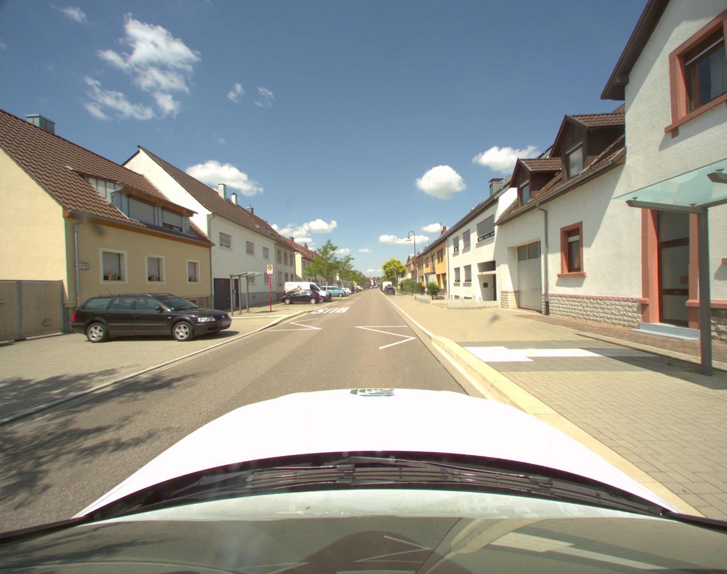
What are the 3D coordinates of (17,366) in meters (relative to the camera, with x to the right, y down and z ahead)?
(-7.71, 1.75, 5.97)

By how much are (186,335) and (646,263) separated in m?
13.4

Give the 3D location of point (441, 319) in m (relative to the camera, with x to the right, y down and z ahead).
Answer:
(3.23, 1.48, 11.98)

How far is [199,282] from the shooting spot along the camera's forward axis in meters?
18.7

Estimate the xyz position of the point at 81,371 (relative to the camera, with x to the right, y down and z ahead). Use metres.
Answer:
(-5.79, 1.71, 5.49)

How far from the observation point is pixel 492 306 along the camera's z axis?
16.3 metres

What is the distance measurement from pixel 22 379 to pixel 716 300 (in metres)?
13.9

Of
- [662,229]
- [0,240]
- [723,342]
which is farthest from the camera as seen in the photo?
[0,240]

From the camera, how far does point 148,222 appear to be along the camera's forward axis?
15096 mm

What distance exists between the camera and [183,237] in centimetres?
1674

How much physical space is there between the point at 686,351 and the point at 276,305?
26.0m

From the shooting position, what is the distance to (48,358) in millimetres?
6639

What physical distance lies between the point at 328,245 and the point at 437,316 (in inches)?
869

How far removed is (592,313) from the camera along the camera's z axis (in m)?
9.25

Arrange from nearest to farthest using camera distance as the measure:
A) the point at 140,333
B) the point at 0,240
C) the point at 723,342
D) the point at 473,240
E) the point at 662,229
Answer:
the point at 723,342
the point at 662,229
the point at 140,333
the point at 0,240
the point at 473,240

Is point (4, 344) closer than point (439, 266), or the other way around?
point (4, 344)

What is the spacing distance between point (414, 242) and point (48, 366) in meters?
26.0

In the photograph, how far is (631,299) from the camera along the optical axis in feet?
25.5

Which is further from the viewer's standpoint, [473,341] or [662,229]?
[662,229]

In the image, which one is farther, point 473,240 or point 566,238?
point 473,240

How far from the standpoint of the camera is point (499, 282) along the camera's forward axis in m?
16.5

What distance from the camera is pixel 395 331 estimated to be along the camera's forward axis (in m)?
9.29

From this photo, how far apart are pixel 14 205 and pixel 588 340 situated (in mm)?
20202
